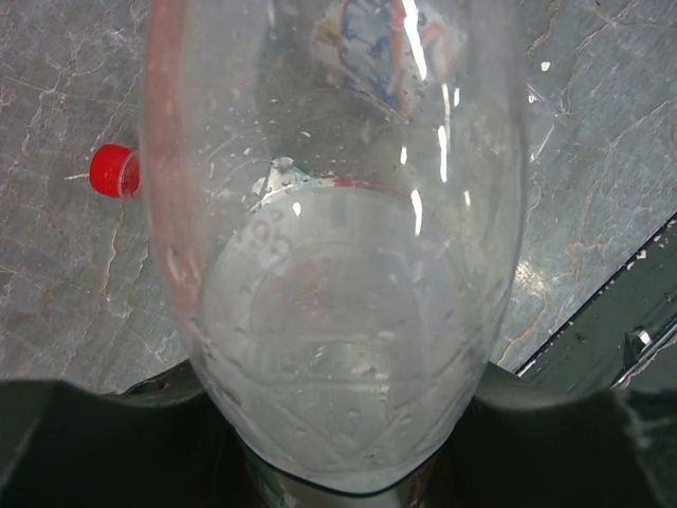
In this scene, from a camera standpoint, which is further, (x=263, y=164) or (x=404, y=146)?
(x=404, y=146)

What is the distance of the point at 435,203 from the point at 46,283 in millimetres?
278

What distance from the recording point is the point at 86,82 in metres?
0.273

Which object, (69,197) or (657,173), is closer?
(69,197)

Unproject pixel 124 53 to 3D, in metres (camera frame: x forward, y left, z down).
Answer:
(0.273, 0.147, -0.134)

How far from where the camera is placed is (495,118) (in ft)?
0.997

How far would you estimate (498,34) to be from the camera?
291mm

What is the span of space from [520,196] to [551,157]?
34 mm

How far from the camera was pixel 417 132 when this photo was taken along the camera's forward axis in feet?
0.949

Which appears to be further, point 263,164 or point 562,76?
point 562,76

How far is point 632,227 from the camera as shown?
308 mm

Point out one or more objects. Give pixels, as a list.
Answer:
- held bottle (339, 319)

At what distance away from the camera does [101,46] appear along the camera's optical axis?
10.68 inches

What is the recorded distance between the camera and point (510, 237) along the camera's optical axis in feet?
1.030

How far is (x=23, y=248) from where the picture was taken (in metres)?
0.283

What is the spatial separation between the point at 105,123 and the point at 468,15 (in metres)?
0.260

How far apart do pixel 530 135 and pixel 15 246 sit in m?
0.370

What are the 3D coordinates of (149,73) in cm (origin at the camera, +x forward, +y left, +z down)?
(27.7, 13.2, -12.3)
